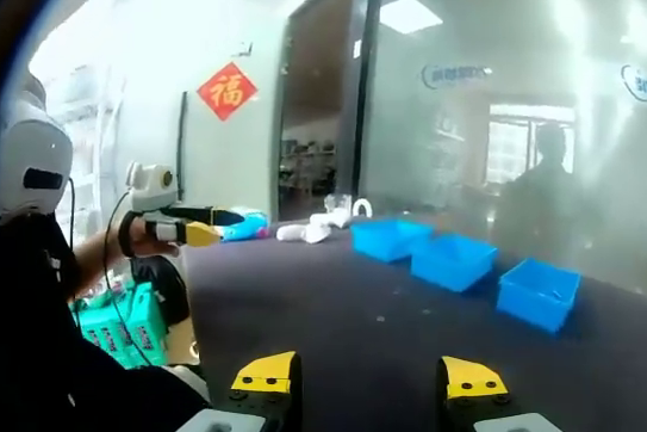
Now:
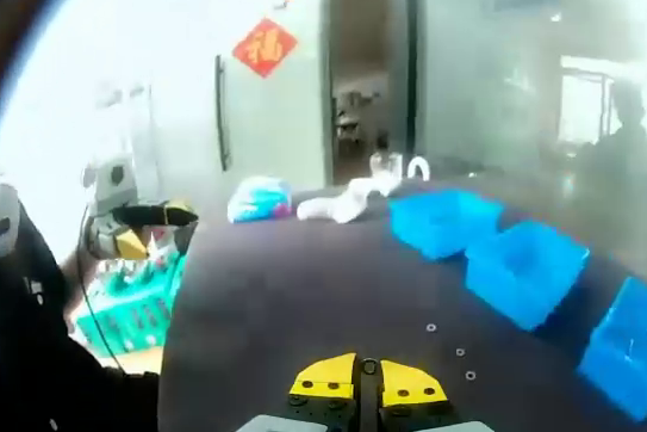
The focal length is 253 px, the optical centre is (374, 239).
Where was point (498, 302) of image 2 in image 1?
[435, 278]
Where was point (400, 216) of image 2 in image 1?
[361, 234]
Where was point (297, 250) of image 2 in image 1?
[285, 259]
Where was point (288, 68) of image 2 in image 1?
[246, 113]
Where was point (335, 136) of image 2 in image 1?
[279, 181]
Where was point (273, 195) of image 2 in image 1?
[256, 220]
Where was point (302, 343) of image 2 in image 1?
[312, 306]
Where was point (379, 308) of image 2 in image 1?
[358, 286]
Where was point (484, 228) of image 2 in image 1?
[420, 241]
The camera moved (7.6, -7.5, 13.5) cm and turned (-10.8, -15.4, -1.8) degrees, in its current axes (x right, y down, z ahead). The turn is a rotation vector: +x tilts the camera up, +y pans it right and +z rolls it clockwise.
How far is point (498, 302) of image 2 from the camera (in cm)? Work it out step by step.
Same point in image 1: (435, 278)
Lens distortion: too large to triangulate
Estimated depth ≈ 25.1 cm
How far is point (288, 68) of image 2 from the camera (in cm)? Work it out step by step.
Same point in image 1: (246, 113)
Lens distortion: too large to triangulate
Estimated depth ≈ 126.8 cm
